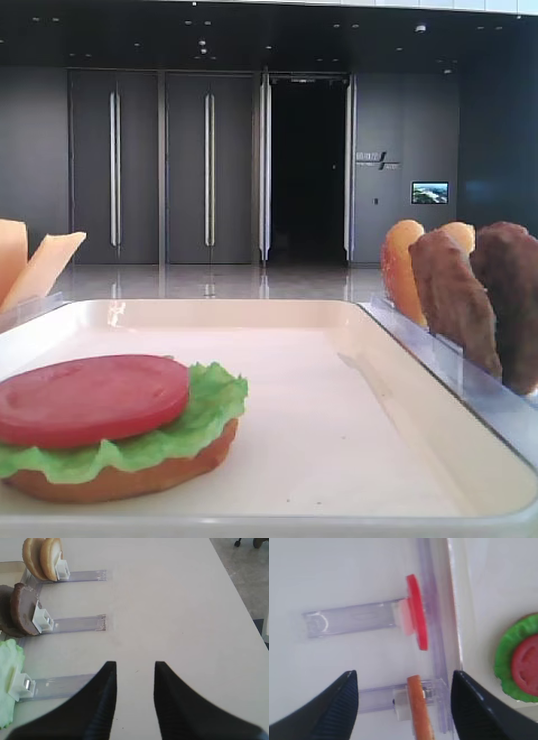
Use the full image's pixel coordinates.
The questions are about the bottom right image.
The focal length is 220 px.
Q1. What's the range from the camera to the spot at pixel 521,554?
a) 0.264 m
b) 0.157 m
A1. a) 0.264 m

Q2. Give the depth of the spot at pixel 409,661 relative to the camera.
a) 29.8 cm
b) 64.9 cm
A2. a) 29.8 cm

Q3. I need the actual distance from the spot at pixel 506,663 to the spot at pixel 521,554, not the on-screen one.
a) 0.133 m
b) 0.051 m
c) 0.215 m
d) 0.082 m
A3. a) 0.133 m

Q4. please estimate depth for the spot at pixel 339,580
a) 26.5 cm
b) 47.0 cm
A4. a) 26.5 cm

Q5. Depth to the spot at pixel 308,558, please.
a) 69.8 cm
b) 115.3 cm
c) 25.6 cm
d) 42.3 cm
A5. c) 25.6 cm

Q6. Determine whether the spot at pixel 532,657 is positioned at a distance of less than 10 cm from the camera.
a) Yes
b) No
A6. b) No

